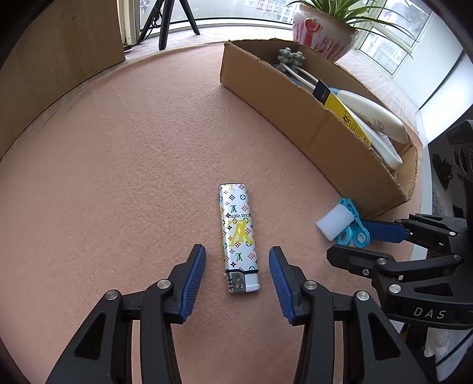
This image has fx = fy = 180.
1. Which side of the image would the white plastic cap at pixel x=334, y=223 move toward on its way to the patterned lighter, the left or the right?
Left
2. Estimate the width of the patterned lighter: is it below 0.44 inches?
No
3. Picture-wise, is the patterned lighter up or down from the cardboard box at pixel x=296, y=118?
Down
